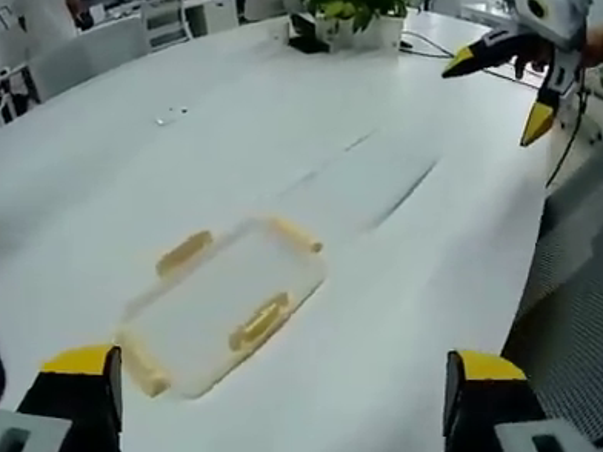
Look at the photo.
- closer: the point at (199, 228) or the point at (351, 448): the point at (351, 448)
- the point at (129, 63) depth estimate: 87.9 centimetres
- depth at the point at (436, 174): 39.4 centimetres
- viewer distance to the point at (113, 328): 24.8 centimetres
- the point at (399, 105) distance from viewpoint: 53.8 centimetres
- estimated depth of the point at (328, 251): 31.1 centimetres
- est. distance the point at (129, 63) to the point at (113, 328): 97.9 centimetres
